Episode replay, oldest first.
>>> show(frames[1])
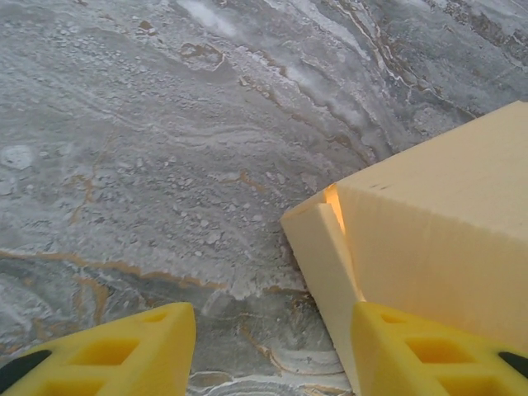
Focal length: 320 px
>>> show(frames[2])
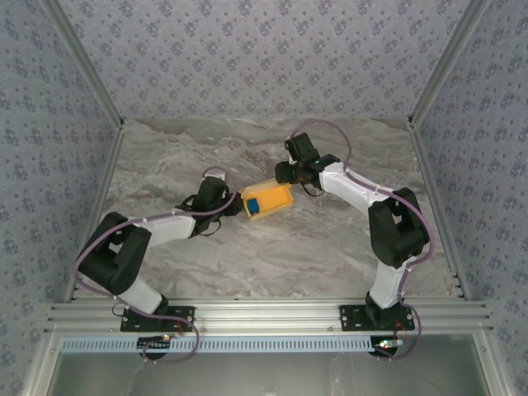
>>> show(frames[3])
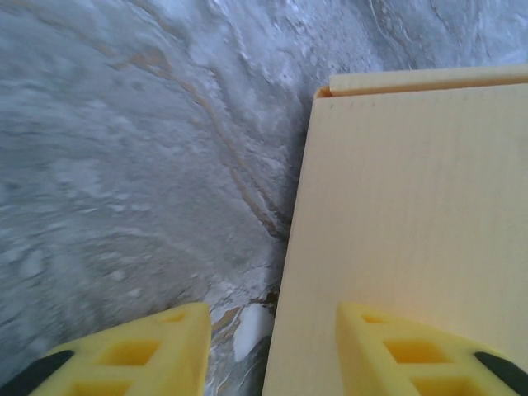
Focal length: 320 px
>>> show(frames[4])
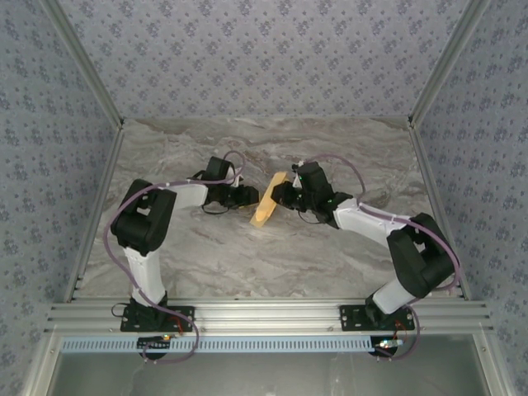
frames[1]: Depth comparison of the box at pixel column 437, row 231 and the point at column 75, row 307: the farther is the point at column 75, row 307.
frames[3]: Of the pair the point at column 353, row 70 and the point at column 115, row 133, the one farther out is the point at column 353, row 70.
